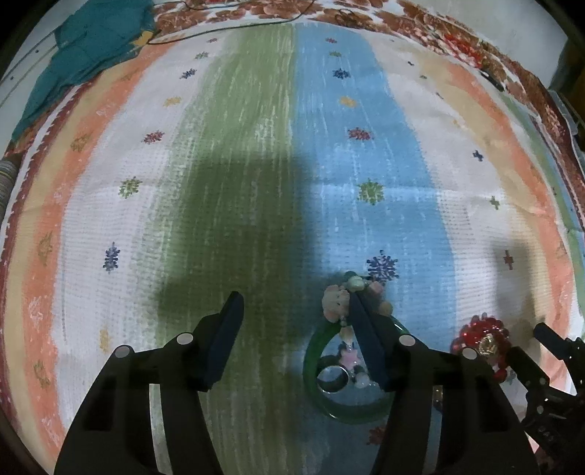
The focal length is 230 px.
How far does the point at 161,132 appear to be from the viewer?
0.168 m

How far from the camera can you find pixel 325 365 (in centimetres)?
11.5

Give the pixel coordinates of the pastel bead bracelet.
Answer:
[335, 302]

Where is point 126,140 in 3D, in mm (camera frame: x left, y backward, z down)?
(164, -164, -96)

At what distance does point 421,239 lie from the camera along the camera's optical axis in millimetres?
143

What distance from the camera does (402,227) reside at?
5.75 inches

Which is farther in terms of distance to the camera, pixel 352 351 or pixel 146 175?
pixel 146 175

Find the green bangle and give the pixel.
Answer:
(344, 412)

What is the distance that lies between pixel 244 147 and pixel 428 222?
15.2 centimetres

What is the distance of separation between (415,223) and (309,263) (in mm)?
84

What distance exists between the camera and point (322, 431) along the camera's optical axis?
0.098 meters

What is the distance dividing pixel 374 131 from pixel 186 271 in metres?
0.188

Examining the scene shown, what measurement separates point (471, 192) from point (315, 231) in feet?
0.520

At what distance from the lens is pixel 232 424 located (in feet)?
0.311

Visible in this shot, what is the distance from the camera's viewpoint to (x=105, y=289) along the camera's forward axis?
116 millimetres

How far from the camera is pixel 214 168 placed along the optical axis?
0.513ft

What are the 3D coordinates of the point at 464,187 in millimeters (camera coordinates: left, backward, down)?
(-159, -161, -47)

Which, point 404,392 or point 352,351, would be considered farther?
point 352,351
